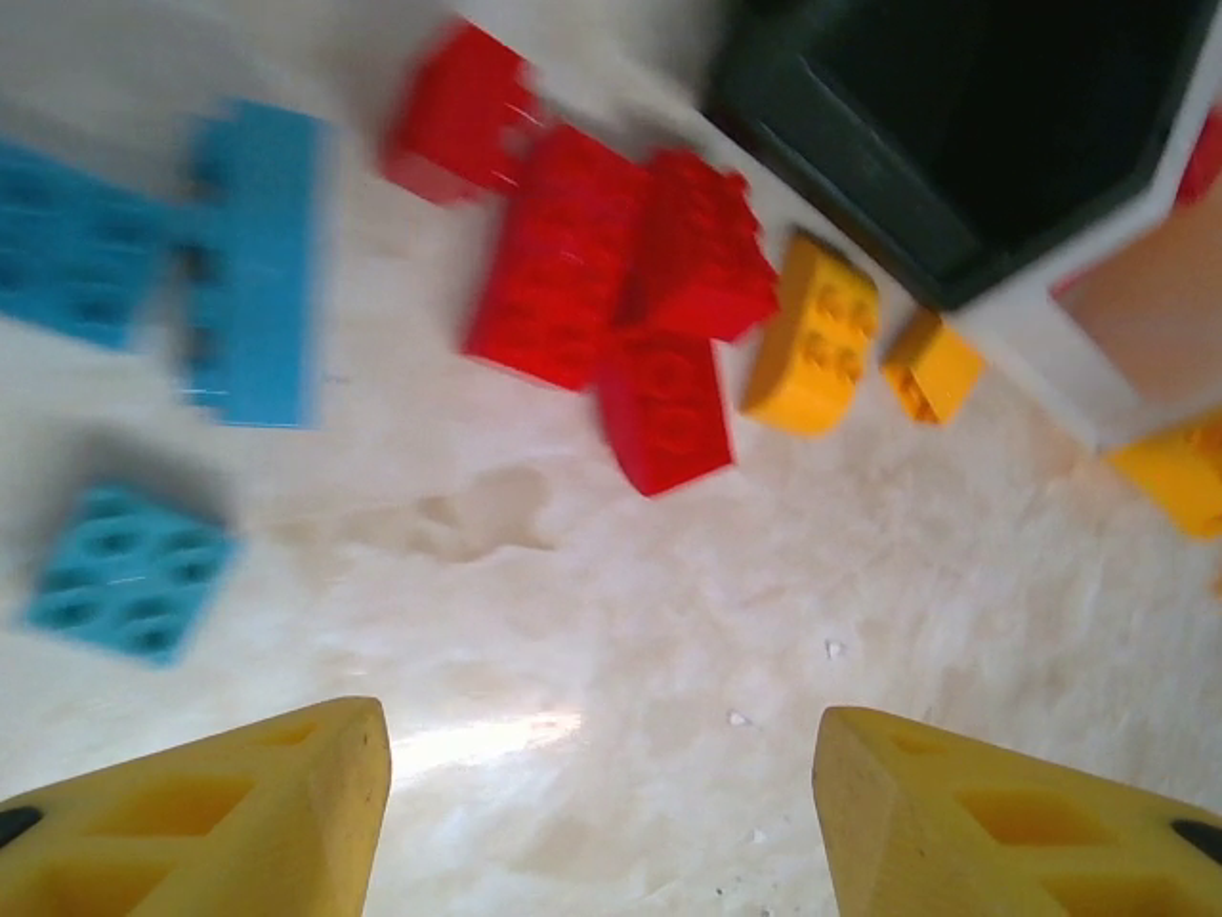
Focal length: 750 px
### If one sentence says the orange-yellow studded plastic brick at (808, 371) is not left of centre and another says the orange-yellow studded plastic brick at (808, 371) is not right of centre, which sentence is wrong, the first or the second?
the second

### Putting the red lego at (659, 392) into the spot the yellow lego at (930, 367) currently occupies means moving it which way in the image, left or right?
right

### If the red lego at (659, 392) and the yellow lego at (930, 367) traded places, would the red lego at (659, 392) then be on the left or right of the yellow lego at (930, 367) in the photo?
right

